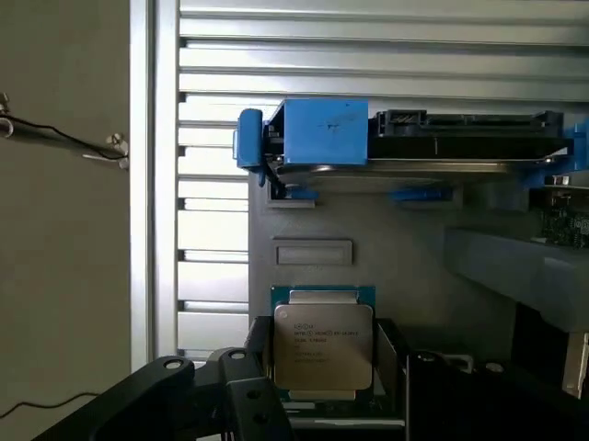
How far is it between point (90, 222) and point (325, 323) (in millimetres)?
1146

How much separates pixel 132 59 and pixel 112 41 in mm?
1001

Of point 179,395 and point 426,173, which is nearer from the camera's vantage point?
point 179,395

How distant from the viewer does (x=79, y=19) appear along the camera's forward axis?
1.06 m

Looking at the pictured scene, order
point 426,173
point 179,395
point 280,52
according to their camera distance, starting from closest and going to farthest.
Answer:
point 179,395 < point 426,173 < point 280,52

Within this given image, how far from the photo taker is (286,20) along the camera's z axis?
10.24 inches

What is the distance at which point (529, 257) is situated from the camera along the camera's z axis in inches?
6.00

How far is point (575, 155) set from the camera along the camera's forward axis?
112 millimetres

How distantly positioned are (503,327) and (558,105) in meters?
0.17

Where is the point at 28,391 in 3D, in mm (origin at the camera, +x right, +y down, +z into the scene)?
(-850, 535, 1145)

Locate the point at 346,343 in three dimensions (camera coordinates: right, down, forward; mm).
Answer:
(20, 46, 139)

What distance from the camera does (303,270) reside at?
0.25 meters

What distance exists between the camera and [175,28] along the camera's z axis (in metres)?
0.26

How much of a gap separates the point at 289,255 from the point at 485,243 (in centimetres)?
12.2

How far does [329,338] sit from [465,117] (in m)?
0.09

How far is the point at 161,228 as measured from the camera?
27.2 cm

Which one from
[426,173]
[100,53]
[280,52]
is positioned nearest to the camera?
[426,173]

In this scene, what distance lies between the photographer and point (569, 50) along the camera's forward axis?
0.26 metres

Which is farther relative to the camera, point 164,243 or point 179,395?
point 164,243

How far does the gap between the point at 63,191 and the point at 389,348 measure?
1.23 meters

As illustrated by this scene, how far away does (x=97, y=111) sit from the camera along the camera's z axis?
1.08 m

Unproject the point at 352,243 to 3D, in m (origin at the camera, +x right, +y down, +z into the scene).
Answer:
(0.040, 0.013, 0.253)
